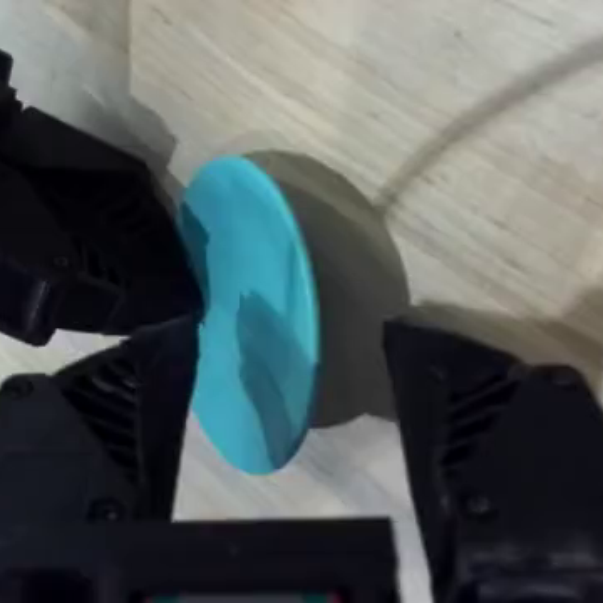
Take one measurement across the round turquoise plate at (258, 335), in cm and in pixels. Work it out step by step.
Real span ≈ 10.9 cm
Opposite edges: (240, 158), (263, 472)
Span in the image = √((263 - 240)² + (472 - 158)²) = 315 px
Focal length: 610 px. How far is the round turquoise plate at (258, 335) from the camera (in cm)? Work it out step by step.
Depth = focal length · real span / span in the image = 610 · 10.9 / 315 = 21.1 cm
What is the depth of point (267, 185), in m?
0.199
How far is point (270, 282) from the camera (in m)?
0.208
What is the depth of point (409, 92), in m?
0.191
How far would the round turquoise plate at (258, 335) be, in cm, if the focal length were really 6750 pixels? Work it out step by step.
Depth = focal length · real span / span in the image = 6750 · 10.9 / 315 = 233.6 cm
